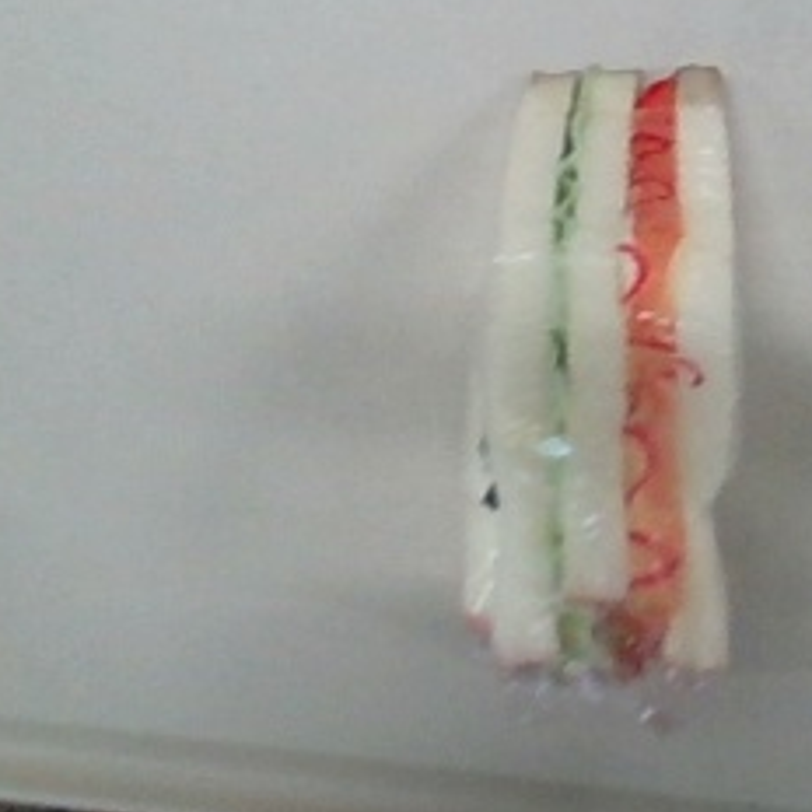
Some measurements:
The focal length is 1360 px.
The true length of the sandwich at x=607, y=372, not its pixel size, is 13.1 cm.
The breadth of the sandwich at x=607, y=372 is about 5.4 cm.
